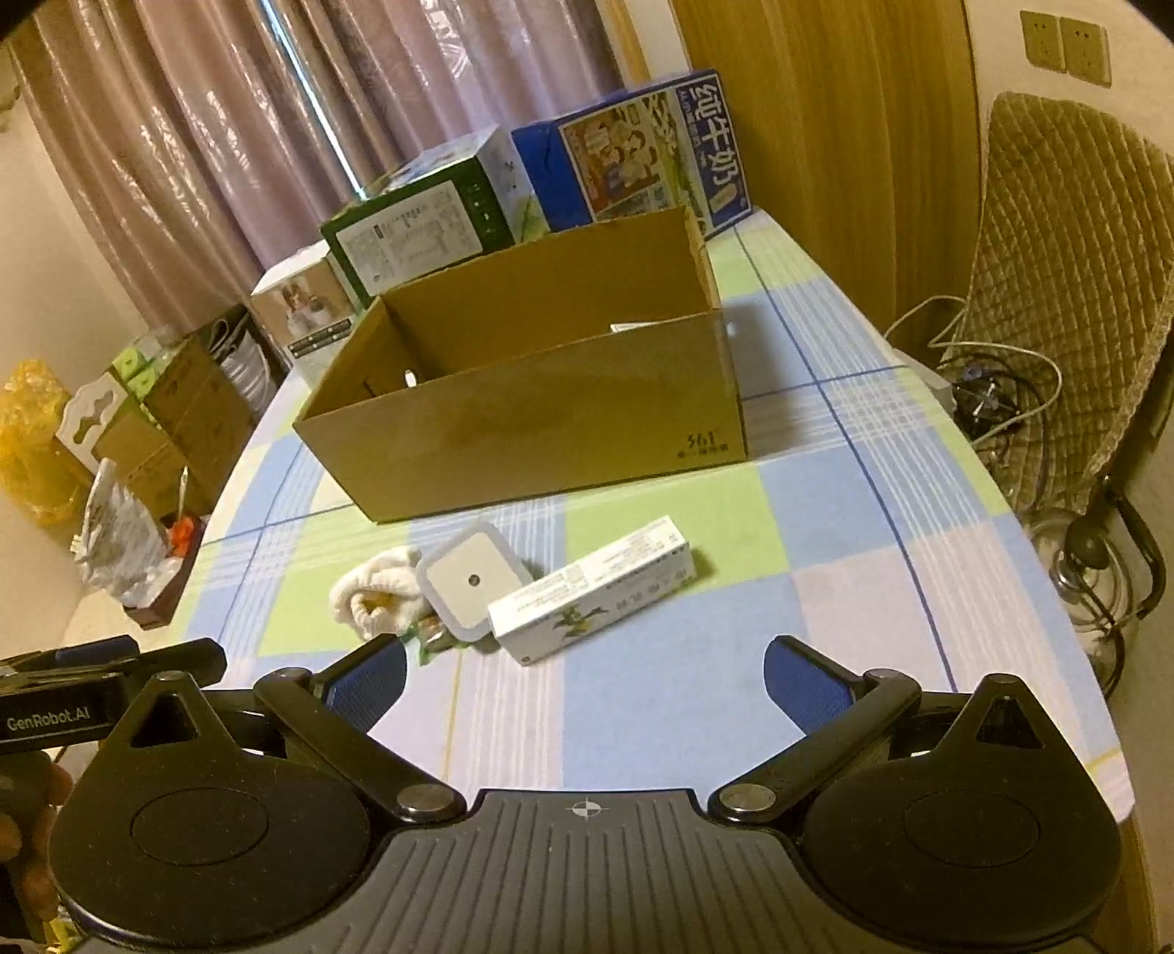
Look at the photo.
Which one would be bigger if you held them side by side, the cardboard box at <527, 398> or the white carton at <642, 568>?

The cardboard box.

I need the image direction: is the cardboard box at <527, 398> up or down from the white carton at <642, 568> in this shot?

Up.

